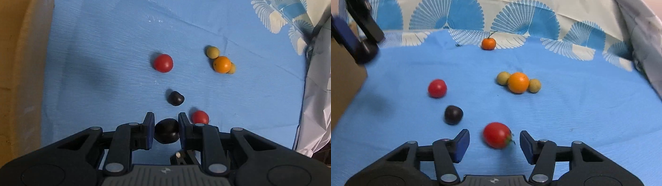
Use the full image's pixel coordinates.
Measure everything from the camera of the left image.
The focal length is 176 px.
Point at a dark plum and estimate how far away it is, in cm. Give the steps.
Position in the image: (167, 133)
Opposite edges: (165, 118), (167, 144)
Size in pixels = sqrt((167 - 165)^2 + (144 - 118)^2) = 26 px
Physical size ≈ 2.1 cm
Distance = focal length * physical size / size in pixels = 176 * 2.1 / 26 = 14.2 cm
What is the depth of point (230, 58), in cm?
39.4
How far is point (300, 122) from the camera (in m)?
0.62
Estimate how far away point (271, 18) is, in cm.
53.4
